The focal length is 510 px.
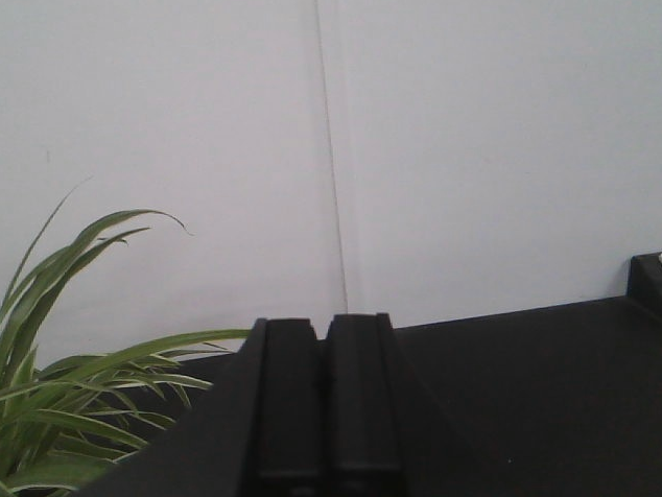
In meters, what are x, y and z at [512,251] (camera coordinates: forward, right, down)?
(0.779, 0.270, 0.004)

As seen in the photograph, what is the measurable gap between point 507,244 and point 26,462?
0.643 metres

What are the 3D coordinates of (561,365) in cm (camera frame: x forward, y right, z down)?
(70.2, 30.4, 15.5)

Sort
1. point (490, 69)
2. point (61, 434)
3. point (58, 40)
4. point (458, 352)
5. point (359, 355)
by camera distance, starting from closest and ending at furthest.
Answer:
point (359, 355)
point (61, 434)
point (58, 40)
point (490, 69)
point (458, 352)

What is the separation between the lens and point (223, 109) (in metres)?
0.644

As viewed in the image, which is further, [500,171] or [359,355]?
[500,171]

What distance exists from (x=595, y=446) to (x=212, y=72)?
1.993 feet

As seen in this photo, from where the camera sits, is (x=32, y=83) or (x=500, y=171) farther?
(x=500, y=171)

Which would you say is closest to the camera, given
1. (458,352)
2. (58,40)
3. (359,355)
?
(359,355)

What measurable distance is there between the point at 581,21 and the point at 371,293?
1.513ft

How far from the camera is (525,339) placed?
759 millimetres

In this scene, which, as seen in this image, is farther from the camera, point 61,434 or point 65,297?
point 65,297

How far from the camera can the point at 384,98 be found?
2.200 ft

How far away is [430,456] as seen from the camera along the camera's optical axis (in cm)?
7.5

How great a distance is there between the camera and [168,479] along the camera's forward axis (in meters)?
0.066

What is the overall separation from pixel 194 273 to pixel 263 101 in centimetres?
25.4

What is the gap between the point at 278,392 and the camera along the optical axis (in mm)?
94

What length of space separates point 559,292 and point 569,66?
13.33 inches

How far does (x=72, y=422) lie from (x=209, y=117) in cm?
38.8

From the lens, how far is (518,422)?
0.613 meters

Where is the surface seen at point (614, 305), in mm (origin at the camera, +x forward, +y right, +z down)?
(829, 443, 88)

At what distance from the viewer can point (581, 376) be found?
2.224ft

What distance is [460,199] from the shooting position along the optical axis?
2.417 feet
